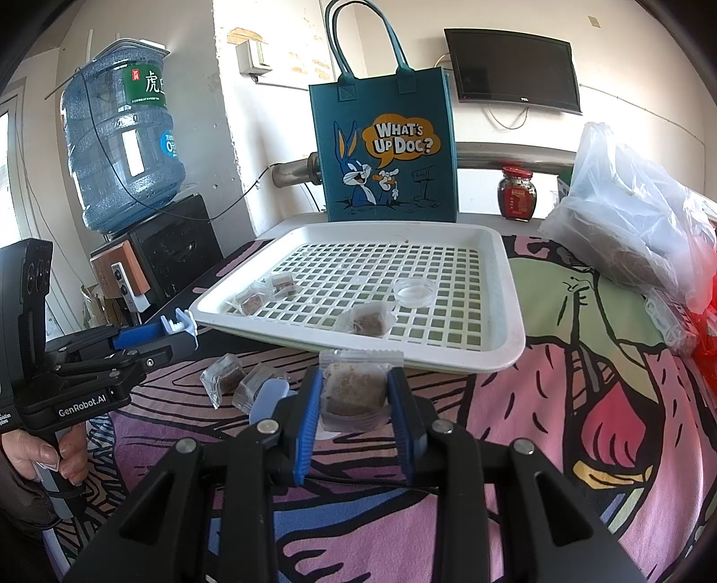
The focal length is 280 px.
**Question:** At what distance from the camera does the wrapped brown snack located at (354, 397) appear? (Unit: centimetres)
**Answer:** 11.4 centimetres from the camera.

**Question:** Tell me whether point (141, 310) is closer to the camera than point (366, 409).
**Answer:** no

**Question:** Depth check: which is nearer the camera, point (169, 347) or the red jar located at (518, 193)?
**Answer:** I'd say point (169, 347).

